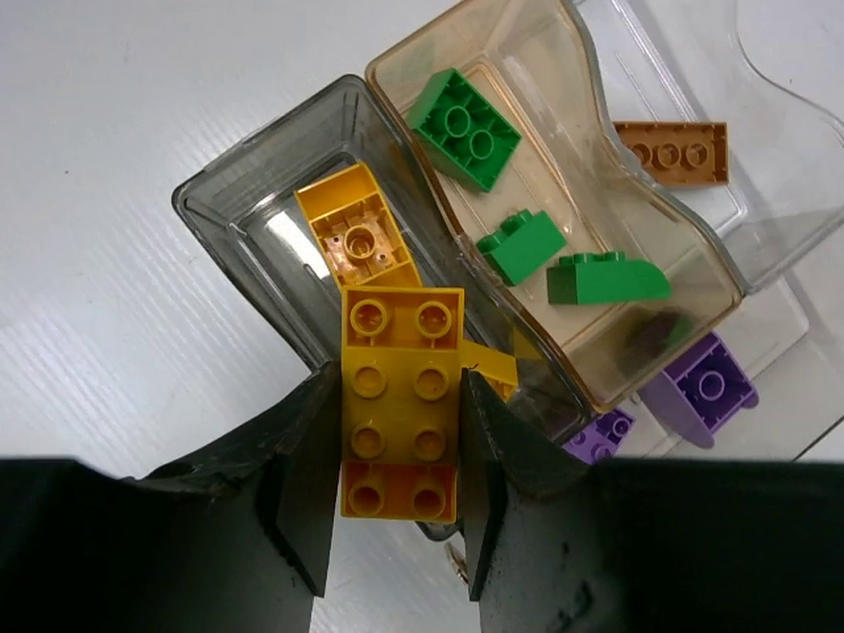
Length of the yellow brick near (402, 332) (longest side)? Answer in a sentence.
That's around 0.046 metres.
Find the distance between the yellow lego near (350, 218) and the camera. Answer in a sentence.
That's 0.206 metres.
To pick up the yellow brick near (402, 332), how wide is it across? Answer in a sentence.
I'd say 0.030 metres.
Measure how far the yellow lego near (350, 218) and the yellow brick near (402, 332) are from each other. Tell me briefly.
0.082 metres or so.
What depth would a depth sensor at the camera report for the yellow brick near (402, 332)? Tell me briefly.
Roughly 0.141 metres.
